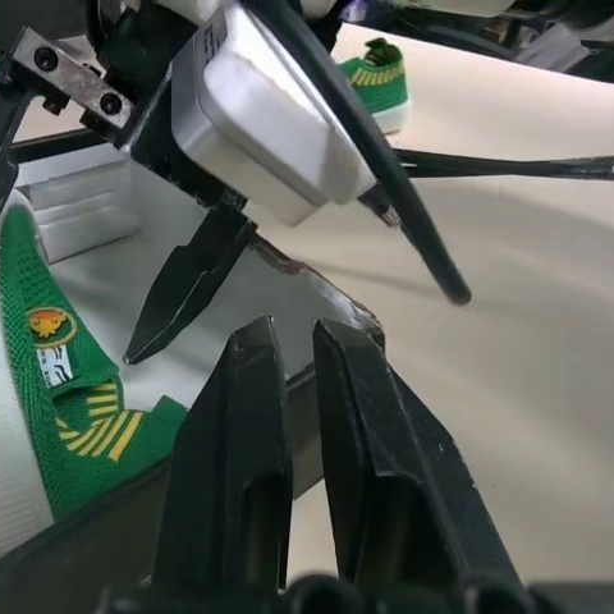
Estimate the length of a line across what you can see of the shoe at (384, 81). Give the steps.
True size ≈ 6.0 cm
Edge pixels: (366, 53), (407, 114)
Size in the image = sqrt((407 - 366)^2 + (114 - 53)^2) = 73 px
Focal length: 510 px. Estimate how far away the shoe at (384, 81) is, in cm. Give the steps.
Depth = focal length * true size / size in the image = 510 * 6.0 / 73 = 41.9 cm
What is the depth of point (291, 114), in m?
0.10
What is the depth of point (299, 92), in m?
0.10
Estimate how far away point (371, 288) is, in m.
0.27
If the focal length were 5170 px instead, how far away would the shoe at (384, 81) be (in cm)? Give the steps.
Depth = focal length * true size / size in the image = 5170 * 6.0 / 73 = 424.9 cm
